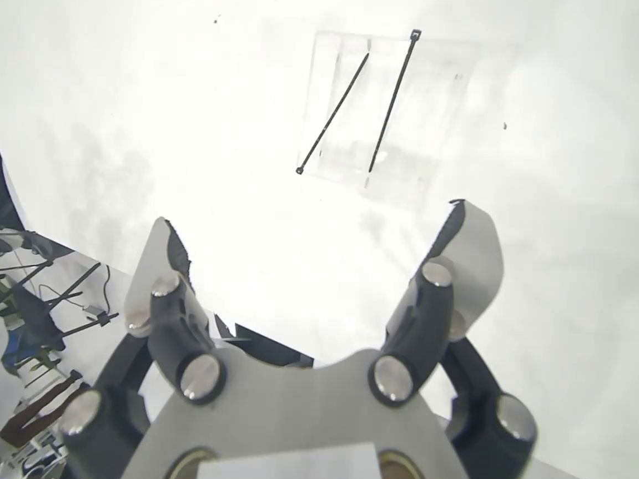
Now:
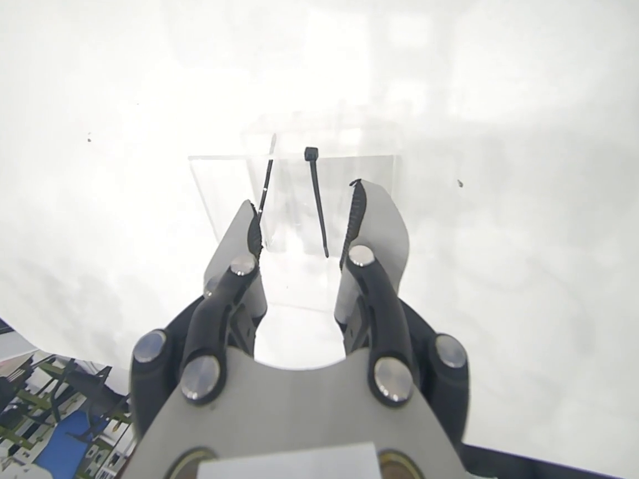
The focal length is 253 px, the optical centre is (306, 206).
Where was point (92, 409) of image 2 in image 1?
[26, 333]
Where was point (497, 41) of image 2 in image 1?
[569, 19]
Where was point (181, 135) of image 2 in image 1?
[301, 34]
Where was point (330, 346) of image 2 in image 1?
[334, 270]
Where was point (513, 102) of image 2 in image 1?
[566, 68]
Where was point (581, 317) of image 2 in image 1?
[561, 271]
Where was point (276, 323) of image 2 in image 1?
[295, 236]
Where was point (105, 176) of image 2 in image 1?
[213, 56]
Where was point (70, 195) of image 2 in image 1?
[169, 67]
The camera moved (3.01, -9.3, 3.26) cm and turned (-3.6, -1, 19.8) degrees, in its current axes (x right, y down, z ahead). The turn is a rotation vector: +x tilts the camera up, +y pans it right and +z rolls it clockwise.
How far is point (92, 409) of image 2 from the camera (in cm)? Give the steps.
In image 1: (26, 333)
Lens distortion: too large to triangulate
Depth by eye ≈ 196.2 cm
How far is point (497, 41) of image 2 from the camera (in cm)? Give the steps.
In image 1: (569, 19)
Lens distortion: small
With the camera's turn undone = (569, 19) rotated by (3.6, 1, -19.8) degrees = (507, -97)
Shift in y = -97 − 41 = -138 px
Pixels from centre = -97 − 206 = -303 px
Depth = (focal length × move down − pixels from centre × move ahead) ÷ shift = (253 × (-9.3) − (-303) × 3.26) ÷ (-138) = (-2352.9 − (-987.78)) ÷ (-138) = -1365.12 ÷ (-138) = 9.9 cm
